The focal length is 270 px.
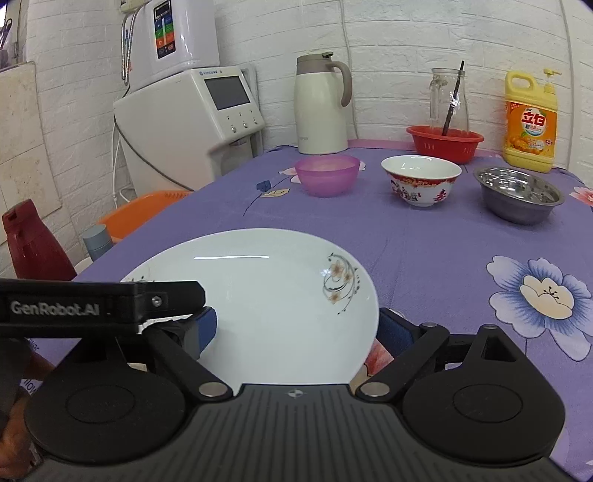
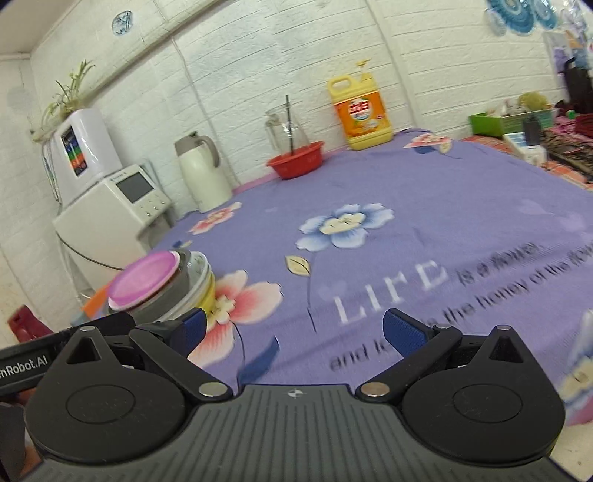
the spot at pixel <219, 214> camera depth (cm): 72.6
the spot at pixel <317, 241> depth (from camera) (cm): 36.9
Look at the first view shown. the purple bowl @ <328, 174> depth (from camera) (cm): 37.2
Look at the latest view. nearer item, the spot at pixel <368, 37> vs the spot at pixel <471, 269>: spot at pixel <471, 269>
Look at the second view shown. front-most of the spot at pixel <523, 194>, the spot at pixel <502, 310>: spot at pixel <502, 310>
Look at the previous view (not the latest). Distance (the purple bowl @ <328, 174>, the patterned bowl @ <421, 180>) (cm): 12.9
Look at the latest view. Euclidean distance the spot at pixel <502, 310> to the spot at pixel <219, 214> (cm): 68.5
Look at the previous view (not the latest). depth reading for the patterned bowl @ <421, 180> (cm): 29.8
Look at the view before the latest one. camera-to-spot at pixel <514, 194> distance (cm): 30.7
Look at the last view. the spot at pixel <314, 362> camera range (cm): 19.5
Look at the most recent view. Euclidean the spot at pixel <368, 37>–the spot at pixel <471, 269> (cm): 86.6
